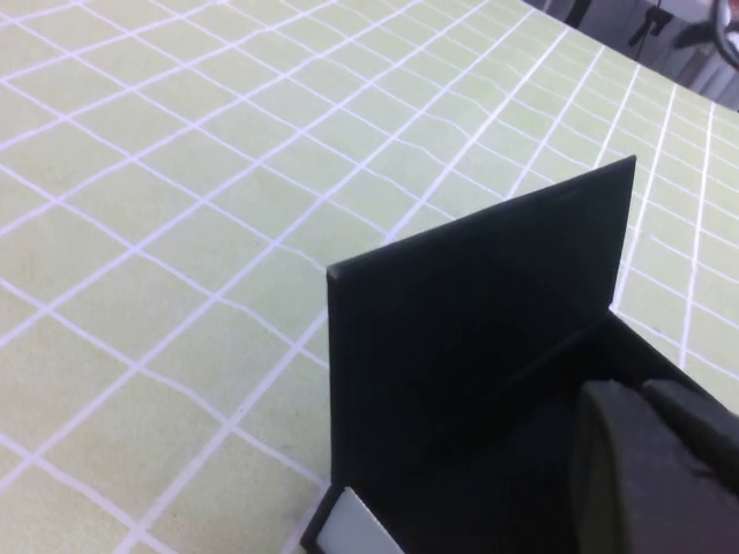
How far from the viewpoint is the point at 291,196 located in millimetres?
345

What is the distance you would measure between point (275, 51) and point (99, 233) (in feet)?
0.701

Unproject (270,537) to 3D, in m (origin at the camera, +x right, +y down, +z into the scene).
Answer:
(-0.029, 0.078, 0.219)

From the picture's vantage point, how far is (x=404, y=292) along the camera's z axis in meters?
0.189

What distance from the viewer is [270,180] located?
348mm

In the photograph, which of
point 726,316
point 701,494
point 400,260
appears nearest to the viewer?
point 701,494

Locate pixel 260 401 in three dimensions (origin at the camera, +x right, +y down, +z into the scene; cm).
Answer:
(-3.8, 4.2, 25.3)

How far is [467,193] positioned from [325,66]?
0.136 m

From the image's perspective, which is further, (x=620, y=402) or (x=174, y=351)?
(x=174, y=351)

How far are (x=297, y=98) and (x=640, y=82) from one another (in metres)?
0.370

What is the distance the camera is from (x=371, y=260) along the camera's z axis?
0.578ft

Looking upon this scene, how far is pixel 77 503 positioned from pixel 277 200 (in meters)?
0.172

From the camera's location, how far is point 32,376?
0.783 ft

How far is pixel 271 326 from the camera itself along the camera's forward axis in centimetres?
28.0

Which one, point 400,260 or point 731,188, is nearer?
point 400,260

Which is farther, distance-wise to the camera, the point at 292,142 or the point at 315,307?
the point at 292,142

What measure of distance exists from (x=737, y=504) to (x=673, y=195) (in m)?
0.459

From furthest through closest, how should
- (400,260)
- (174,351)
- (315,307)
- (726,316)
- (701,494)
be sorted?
1. (726,316)
2. (315,307)
3. (174,351)
4. (400,260)
5. (701,494)

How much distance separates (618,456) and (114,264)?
0.768 feet

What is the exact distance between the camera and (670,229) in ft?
1.502

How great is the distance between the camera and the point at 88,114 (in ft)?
1.128

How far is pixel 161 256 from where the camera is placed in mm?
288

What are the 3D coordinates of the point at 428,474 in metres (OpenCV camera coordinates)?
(0.020, 0.060, 0.222)
